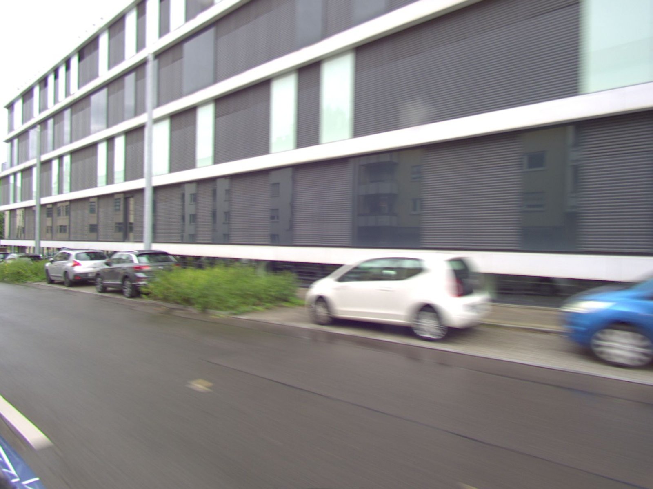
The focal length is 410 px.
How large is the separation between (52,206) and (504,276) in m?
36.2

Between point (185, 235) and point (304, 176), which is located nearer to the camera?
point (304, 176)

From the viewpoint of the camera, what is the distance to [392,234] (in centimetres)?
1279

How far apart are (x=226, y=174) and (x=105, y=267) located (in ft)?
20.1

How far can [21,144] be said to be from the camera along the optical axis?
4000 centimetres

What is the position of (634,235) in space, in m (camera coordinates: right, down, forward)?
(6.68, -0.19, 8.94)

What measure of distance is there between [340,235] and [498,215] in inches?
208

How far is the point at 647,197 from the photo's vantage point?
8.81m

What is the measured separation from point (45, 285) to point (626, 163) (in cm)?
2233

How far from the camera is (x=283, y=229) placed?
52.4 ft

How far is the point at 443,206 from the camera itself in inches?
462

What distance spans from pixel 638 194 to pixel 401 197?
5785mm

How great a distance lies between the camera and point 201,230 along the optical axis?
19596mm

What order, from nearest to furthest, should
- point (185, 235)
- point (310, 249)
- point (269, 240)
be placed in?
point (310, 249)
point (269, 240)
point (185, 235)

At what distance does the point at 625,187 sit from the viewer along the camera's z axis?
9067 mm

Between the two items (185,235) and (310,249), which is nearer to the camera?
(310,249)

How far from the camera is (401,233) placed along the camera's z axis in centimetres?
1254

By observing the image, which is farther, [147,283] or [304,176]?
[304,176]

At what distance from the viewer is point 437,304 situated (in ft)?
22.0

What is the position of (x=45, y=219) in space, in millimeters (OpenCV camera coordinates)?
(-24246, -2146, 34833)

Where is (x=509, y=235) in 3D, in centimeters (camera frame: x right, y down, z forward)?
(477, -22, 1065)

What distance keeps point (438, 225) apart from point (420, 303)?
5464 mm

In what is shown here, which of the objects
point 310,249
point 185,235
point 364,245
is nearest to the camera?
point 364,245
